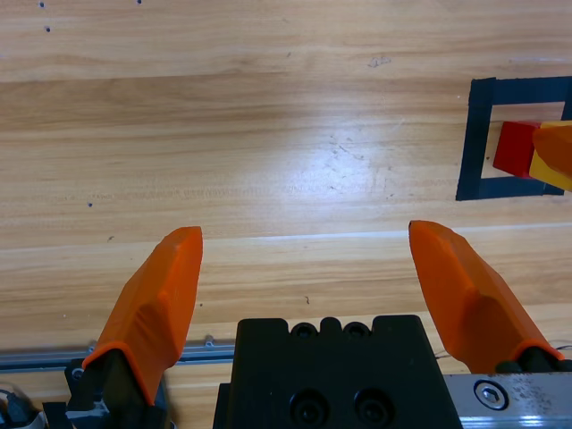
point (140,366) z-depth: 8.5cm
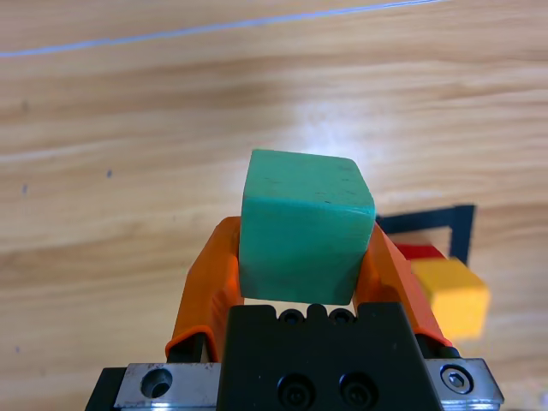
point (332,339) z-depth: 7.2cm
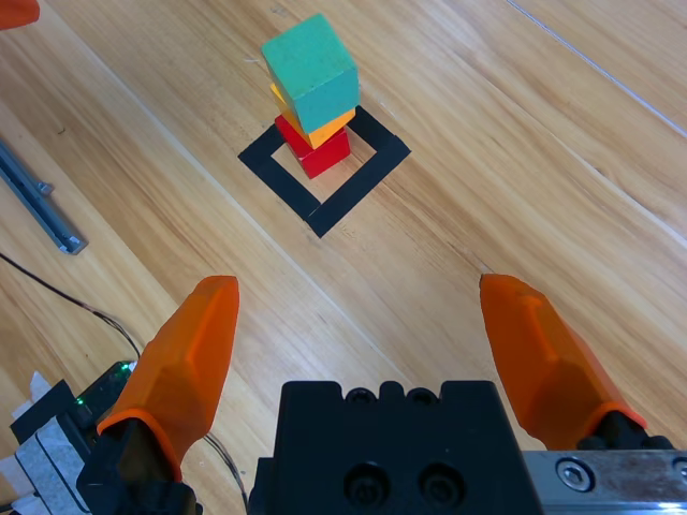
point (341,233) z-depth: 33.5cm
